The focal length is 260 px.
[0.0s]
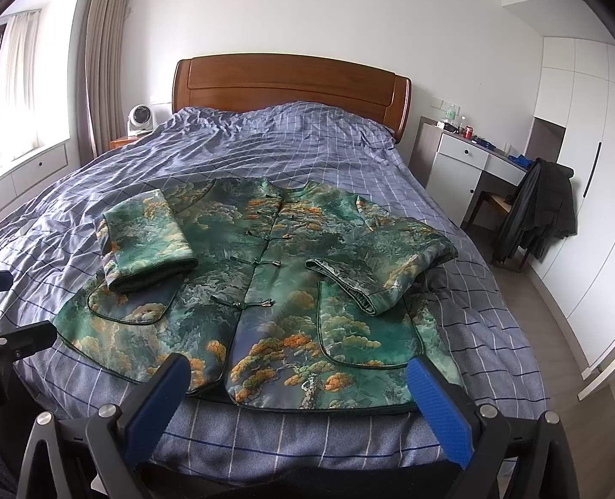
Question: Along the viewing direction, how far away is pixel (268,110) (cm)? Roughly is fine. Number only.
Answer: 160

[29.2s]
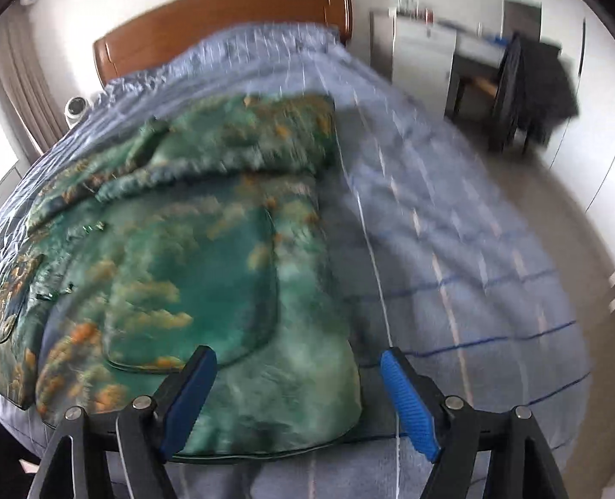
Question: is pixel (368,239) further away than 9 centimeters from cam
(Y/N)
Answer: Y

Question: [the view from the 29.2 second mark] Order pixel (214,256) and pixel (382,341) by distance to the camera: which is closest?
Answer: pixel (382,341)

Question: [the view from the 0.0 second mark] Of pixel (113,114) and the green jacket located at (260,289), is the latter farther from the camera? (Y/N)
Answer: N

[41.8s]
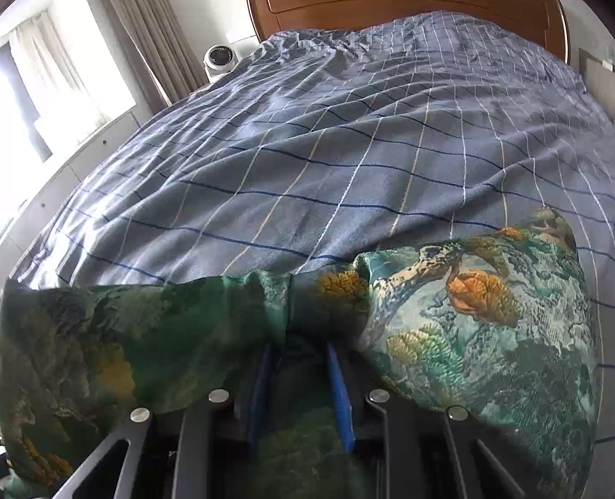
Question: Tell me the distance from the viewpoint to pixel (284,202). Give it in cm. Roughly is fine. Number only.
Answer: 21

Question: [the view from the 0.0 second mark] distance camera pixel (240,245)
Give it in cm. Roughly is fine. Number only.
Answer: 45

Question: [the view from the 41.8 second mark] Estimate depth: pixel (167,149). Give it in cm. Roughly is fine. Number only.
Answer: 39

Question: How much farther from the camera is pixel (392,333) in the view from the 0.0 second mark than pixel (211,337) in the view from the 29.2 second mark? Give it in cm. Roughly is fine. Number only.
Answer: 18

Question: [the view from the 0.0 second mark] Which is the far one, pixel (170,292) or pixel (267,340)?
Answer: pixel (170,292)

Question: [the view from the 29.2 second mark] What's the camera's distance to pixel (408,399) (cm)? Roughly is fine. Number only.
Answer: 8

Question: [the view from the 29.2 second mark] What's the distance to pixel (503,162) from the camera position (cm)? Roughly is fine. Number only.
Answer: 125

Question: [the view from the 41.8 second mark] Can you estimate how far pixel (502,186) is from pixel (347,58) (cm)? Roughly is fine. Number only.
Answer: 78

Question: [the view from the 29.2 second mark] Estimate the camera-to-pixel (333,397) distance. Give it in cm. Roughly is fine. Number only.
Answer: 11

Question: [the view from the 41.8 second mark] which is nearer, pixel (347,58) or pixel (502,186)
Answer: pixel (502,186)

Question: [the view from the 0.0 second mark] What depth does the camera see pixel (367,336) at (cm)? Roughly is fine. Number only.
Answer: 31

